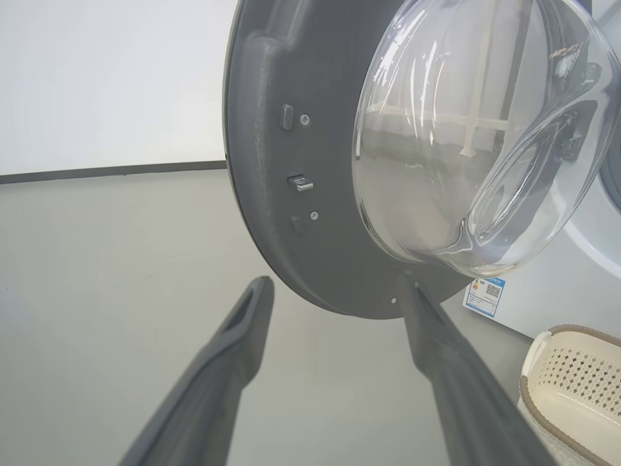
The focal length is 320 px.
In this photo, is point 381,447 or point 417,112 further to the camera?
point 381,447

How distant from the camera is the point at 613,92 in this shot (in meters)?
0.257

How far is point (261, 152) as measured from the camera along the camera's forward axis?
0.724 ft

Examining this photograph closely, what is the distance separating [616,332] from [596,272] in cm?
11.4

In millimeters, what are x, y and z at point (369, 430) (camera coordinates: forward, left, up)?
(504, -95, -318)

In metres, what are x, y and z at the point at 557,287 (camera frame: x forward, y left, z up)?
(0.512, -0.435, -0.098)

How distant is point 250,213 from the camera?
0.252 meters

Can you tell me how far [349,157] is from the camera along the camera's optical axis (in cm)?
25.0

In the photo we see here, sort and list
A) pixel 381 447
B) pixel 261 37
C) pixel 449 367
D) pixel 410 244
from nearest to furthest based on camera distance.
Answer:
1. pixel 449 367
2. pixel 261 37
3. pixel 410 244
4. pixel 381 447

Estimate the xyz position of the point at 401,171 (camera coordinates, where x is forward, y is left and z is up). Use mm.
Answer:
(241, -71, 48)

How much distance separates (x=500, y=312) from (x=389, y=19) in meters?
0.617

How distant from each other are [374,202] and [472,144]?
0.092 metres

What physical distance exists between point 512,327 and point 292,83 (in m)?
0.659

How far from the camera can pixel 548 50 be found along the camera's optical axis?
9.49 inches

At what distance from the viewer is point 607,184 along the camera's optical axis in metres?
0.412

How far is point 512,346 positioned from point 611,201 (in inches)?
13.35

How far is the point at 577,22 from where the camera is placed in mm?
234

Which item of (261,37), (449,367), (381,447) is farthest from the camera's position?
(381,447)

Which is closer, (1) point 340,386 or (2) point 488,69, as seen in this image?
(2) point 488,69

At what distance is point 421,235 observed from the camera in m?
0.270

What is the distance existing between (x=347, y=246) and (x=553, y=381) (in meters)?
0.505

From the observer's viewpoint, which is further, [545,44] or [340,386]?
[340,386]

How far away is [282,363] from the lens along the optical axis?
63.5 centimetres
